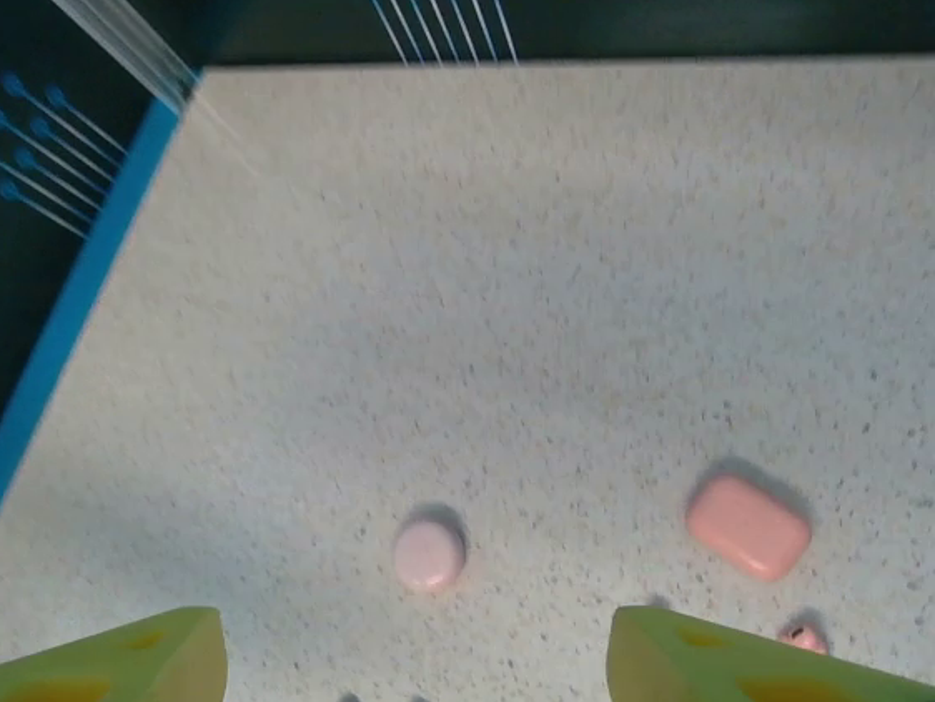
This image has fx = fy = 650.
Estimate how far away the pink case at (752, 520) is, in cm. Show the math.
Real size ≈ 4.2 cm
Edges: (726, 560), (769, 496)
Apparent size = √((769 - 726)² + (560 - 496)²) = 77 px
Distance from the camera = focal length · real size / apparent size = 650 · 4.2 / 77 = 35.5 cm
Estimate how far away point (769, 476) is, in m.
0.375
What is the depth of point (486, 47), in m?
0.547
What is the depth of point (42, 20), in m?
0.643
